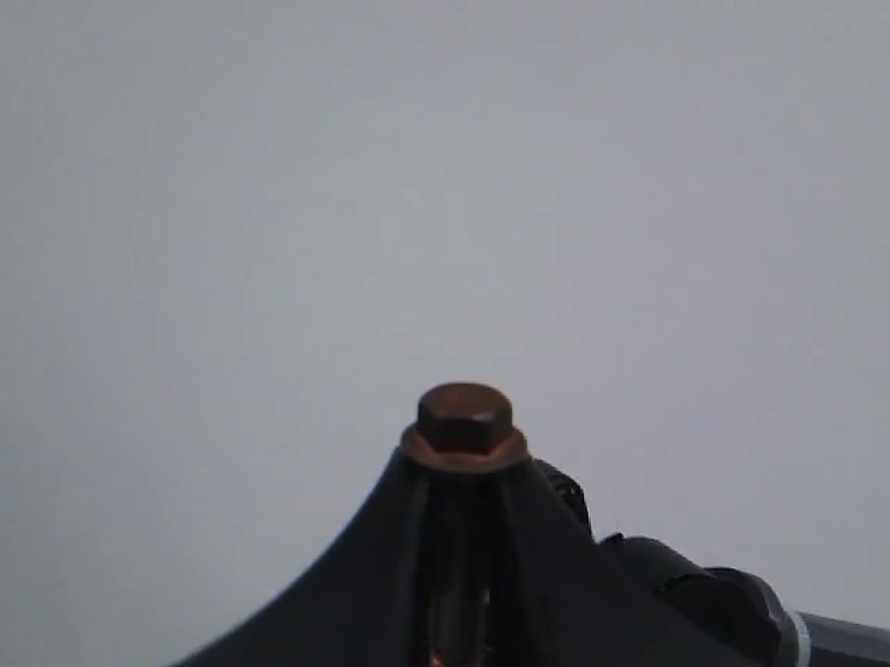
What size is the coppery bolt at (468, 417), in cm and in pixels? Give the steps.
True size ≈ 1.5 cm
Endpoints: (418, 414), (511, 420)
Size in pixels = √((511 − 418)² + (420 − 414)²) = 93 px
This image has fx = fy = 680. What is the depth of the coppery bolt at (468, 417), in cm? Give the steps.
Distance = focal length × true size / size in pixels = 680 × 1.5 / 93 = 11.0 cm
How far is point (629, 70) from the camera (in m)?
0.560
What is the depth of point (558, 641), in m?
0.064
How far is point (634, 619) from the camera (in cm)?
6.8
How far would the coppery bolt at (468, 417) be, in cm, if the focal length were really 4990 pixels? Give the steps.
Distance = focal length × true size / size in pixels = 4990 × 1.5 / 93 = 80.5 cm
